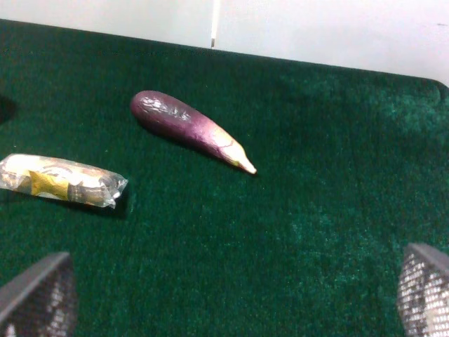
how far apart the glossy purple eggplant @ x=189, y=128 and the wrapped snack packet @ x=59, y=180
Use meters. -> 0.151 m
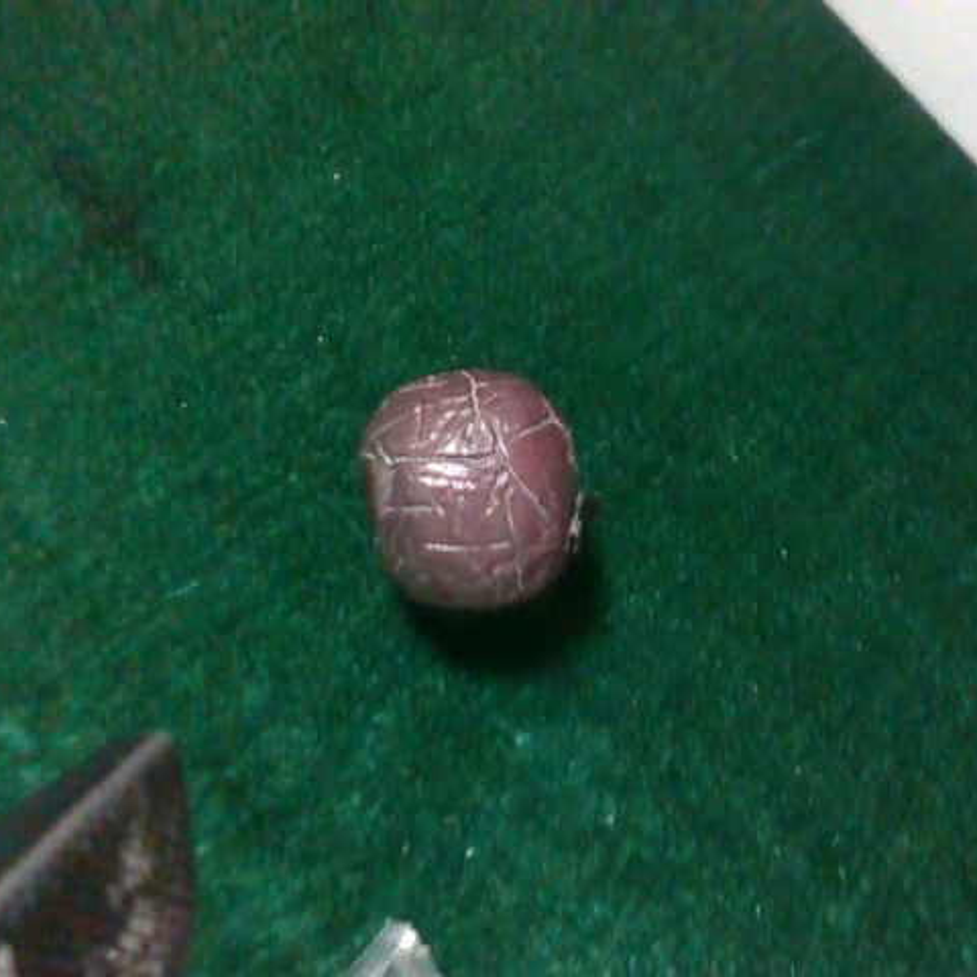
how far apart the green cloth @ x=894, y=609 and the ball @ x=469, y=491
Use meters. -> 0.140 m
